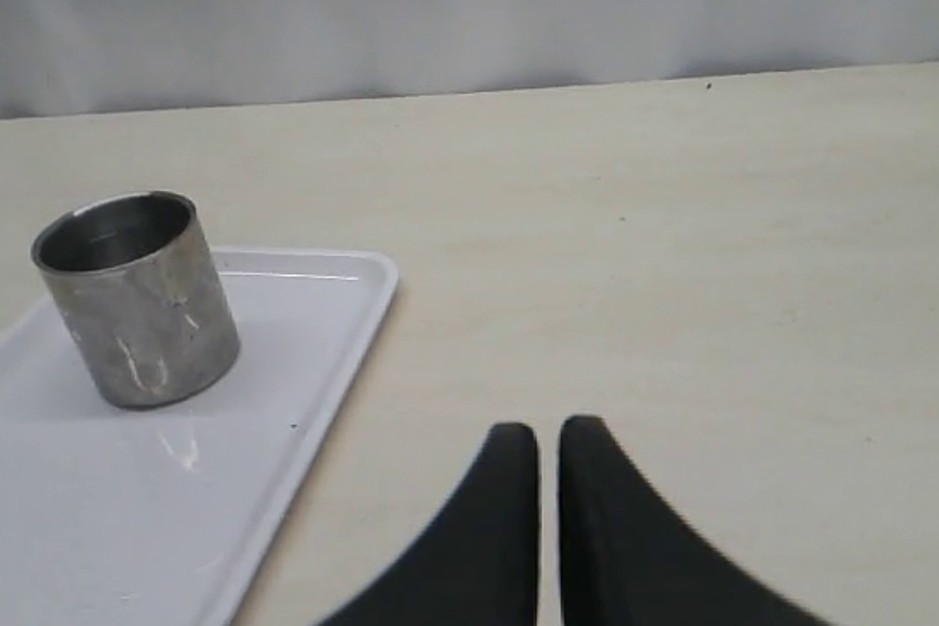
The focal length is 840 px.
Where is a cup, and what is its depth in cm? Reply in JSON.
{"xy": [126, 266], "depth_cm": 36.4}
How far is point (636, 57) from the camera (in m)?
0.697
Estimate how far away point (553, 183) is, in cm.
57.2
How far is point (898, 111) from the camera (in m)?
0.625
